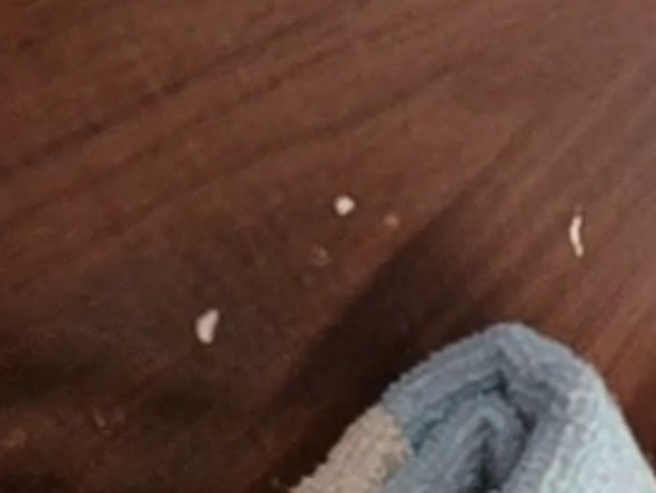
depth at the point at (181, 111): 8 centimeters
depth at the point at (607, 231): 13 centimeters
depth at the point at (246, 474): 9 centimeters
